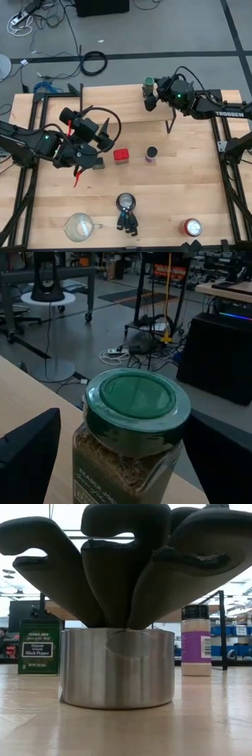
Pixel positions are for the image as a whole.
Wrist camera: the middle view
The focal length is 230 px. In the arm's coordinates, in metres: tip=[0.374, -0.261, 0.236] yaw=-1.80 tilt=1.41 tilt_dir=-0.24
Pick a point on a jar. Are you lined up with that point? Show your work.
Jar: pixel (131, 435)
Spot straight below the gripper: (120, 418)
Gap right in the image ≈ 0.000 m
Gap up in the image ≈ -0.026 m
Image right, in the arm's axes = (cos(yaw), sin(yaw)) = (cos(-1.80), sin(-1.80)) = (-0.227, -0.974)
Image up, in the arm's axes = (-sin(yaw), cos(yaw)) = (0.974, -0.227)
Move = gap right × image right + gap up × image up = 0.000 × (-0.227, -0.974) + (-0.026) × (0.974, -0.227) = (-0.025, 0.006) m
New position = tip + move = (0.374, -0.261) + (-0.025, 0.006) = (0.349, -0.255) m
Distance to move = √((-0.025)² + 0.006²) = 0.026 m
Lined up (within 0.02 m)? 0.026 ≥ 0.02, so no
